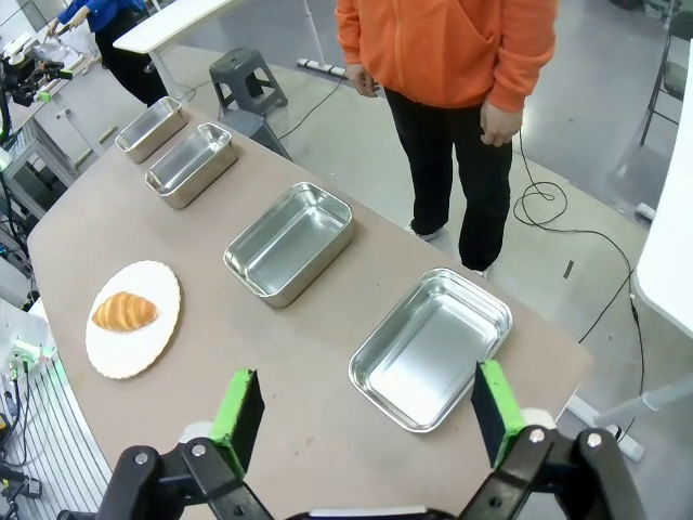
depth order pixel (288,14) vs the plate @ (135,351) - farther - Pixel (288,14)
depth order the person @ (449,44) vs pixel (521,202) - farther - Pixel (521,202)
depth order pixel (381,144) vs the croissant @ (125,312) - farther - Pixel (381,144)
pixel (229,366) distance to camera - 53.1 cm
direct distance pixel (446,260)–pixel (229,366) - 34.5 cm
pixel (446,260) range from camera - 54.2 cm
